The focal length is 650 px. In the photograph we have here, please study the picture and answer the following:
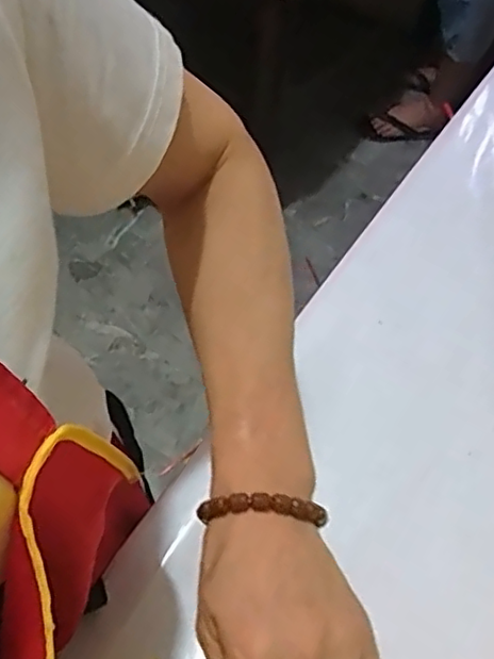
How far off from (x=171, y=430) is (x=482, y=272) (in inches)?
35.56

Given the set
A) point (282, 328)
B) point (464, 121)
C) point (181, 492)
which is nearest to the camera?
point (282, 328)

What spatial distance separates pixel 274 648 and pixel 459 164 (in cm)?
51.7

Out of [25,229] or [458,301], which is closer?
[25,229]

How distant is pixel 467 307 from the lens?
56.1cm

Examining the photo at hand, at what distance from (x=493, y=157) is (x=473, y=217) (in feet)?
0.267

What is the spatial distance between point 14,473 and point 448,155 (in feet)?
1.872

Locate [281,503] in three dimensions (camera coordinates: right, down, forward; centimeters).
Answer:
(1.5, 7.8, 30.4)

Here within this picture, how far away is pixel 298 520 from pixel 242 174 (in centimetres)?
17.7

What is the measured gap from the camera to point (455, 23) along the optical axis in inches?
64.45

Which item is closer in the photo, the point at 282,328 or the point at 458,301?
the point at 282,328

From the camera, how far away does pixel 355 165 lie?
6.256 ft

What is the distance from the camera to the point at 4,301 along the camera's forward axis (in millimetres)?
200

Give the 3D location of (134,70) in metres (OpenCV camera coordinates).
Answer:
(-0.047, -0.108, 0.257)

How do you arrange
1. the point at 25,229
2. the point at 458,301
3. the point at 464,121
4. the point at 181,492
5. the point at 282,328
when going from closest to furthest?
the point at 25,229 → the point at 282,328 → the point at 181,492 → the point at 458,301 → the point at 464,121

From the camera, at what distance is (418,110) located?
6.645 ft

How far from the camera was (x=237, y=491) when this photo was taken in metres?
0.303

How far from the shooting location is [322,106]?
2029 mm

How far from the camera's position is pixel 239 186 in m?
0.344

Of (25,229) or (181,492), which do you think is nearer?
(25,229)

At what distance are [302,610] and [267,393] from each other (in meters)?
0.098

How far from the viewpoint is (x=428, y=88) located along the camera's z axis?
2.101 metres

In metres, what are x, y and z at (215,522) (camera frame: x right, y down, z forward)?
(-0.016, 0.088, 0.307)
